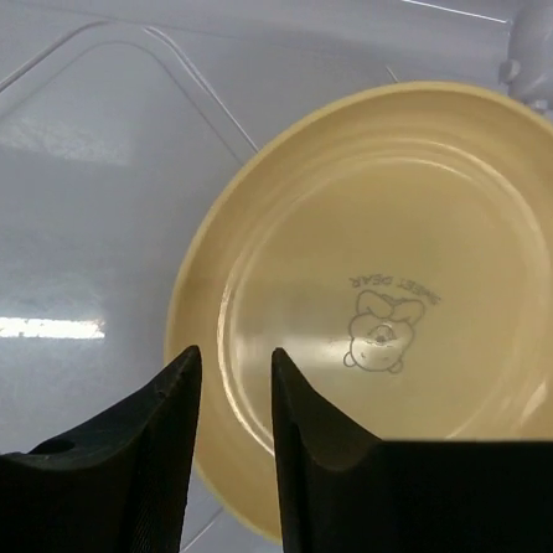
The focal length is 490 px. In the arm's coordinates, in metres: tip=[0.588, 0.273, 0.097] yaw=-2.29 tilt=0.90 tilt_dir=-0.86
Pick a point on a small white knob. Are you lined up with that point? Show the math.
Small white knob: at (541, 56)
Going straight down, the gripper lands at: (215, 340)
Gap right in the image ≈ 0.162 m
Gap up in the image ≈ 0.139 m
Image right, in the arm's axes = (cos(yaw), sin(yaw)) = (cos(-2.29), sin(-2.29)) = (-0.659, -0.752)
Image up, in the arm's axes = (-sin(yaw), cos(yaw)) = (0.752, -0.659)
Move = gap right * image right + gap up * image up = 0.162 * (-0.659, -0.752) + 0.139 * (0.752, -0.659) = (-0.002, -0.213) m
Goal = tip + move = (0.588, 0.273) + (-0.002, -0.213) = (0.586, 0.060) m
Distance to move = sqrt((-0.002)^2 + (-0.213)^2) = 0.213 m
Lined up (within 0.02 m)? 0.213 >= 0.02, so no
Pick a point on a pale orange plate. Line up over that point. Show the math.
Pale orange plate: at (404, 310)
Going straight down, the gripper lands at: (215, 340)
Gap right in the image ≈ 0.089 m
Gap up in the image ≈ 0.013 m
Image right, in the arm's axes = (cos(yaw), sin(yaw)) = (cos(-2.29), sin(-2.29)) = (-0.659, -0.752)
Image up, in the arm's axes = (-sin(yaw), cos(yaw)) = (0.752, -0.659)
Move = gap right * image right + gap up * image up = 0.089 * (-0.659, -0.752) + 0.013 * (0.752, -0.659) = (-0.049, -0.075) m
Goal = tip + move = (0.588, 0.273) + (-0.049, -0.075) = (0.539, 0.198) m
Distance to move = sqrt((-0.049)^2 + (-0.075)^2) = 0.090 m
Lined up before the move (within 0.02 m)? 0.090 >= 0.02, so no
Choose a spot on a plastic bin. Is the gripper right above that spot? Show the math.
Plastic bin: at (32, 186)
Going straight down, the gripper lands at: (215, 340)
Gap right in the image ≈ -0.077 m
Gap up in the image ≈ 0.065 m
Image right, in the arm's axes = (cos(yaw), sin(yaw)) = (cos(-2.29), sin(-2.29)) = (-0.659, -0.752)
Image up, in the arm's axes = (-sin(yaw), cos(yaw)) = (0.752, -0.659)
Move = gap right * image right + gap up * image up = -0.077 * (-0.659, -0.752) + 0.065 * (0.752, -0.659) = (0.100, 0.015) m
Goal = tip + move = (0.588, 0.273) + (0.100, 0.015) = (0.688, 0.288) m
Distance to move = sqrt(0.100^2 + 0.015^2) = 0.101 m
Lined up (within 0.02 m)? 0.101 >= 0.02, so no
